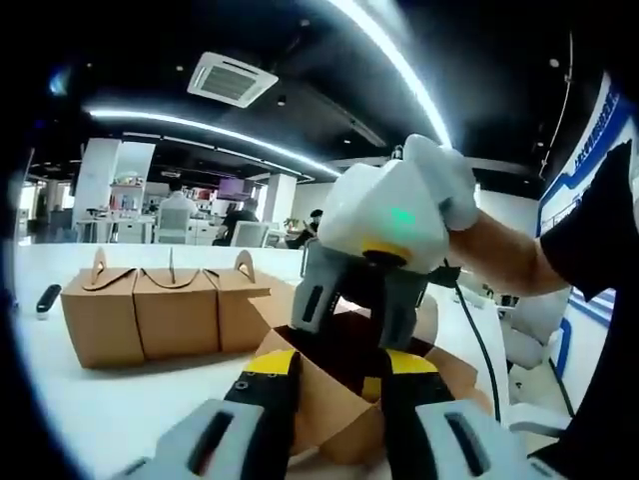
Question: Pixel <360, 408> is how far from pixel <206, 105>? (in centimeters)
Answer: 361.2

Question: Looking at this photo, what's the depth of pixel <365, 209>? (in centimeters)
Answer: 9.0

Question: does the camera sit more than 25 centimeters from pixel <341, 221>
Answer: no

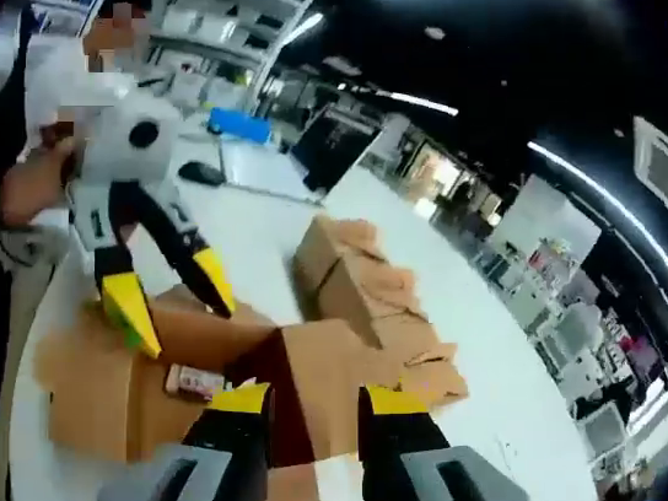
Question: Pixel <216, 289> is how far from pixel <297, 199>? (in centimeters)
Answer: 36.7

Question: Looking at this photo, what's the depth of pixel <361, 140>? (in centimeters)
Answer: 53.4

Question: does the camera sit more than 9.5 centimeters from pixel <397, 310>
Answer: yes

